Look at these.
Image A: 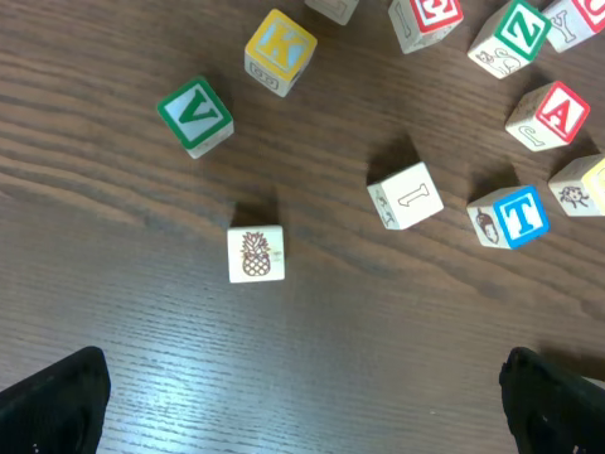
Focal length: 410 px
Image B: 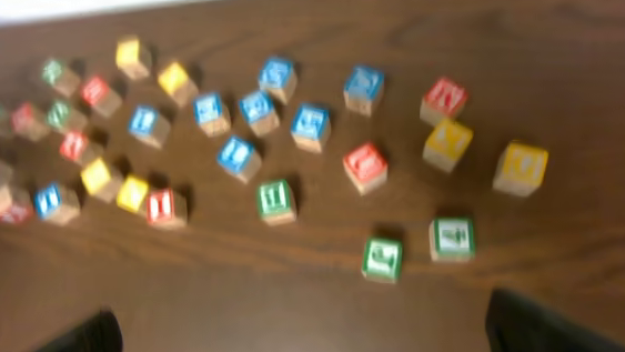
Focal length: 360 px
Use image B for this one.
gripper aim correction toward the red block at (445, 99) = Right by 140 millimetres and up by 16 millimetres.
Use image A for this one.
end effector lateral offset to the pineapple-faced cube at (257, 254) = Left by 23 millimetres.
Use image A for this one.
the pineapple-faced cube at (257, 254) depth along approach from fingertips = 124 millimetres.
